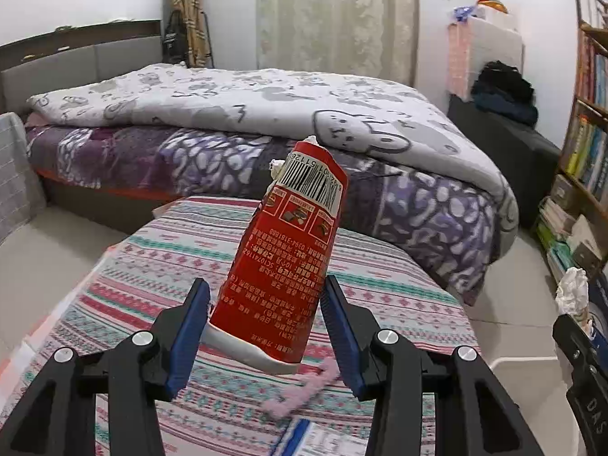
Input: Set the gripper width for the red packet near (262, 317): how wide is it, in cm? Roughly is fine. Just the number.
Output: 3
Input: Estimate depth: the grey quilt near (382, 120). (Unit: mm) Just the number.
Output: 569
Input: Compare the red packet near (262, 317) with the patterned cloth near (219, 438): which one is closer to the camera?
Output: red packet
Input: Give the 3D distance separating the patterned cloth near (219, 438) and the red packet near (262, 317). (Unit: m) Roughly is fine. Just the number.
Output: 0.23
